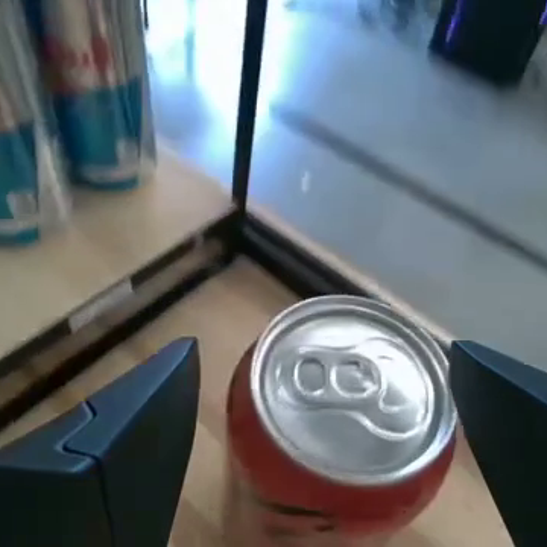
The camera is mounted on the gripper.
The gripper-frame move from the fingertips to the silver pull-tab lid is 3 millimeters to the right, 20 millimeters down and 9 millimeters forward.
